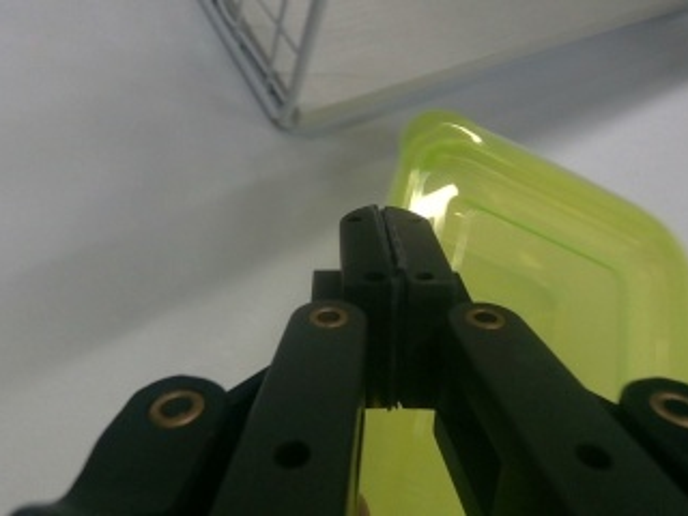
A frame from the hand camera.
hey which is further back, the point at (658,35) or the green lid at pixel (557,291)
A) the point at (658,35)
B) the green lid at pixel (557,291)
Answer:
A) the point at (658,35)
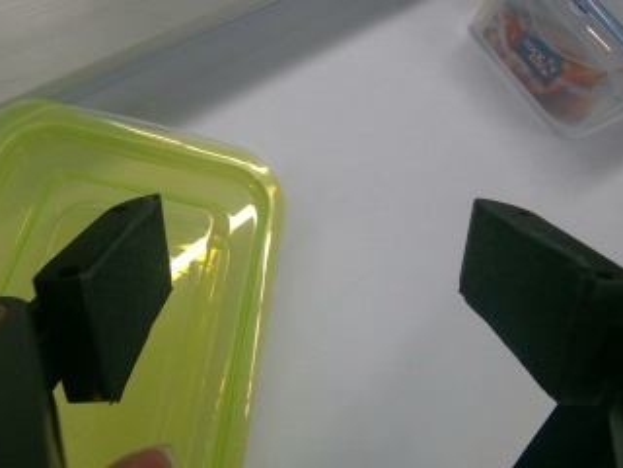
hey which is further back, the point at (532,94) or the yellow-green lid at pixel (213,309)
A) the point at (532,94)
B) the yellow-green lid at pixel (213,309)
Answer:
A) the point at (532,94)
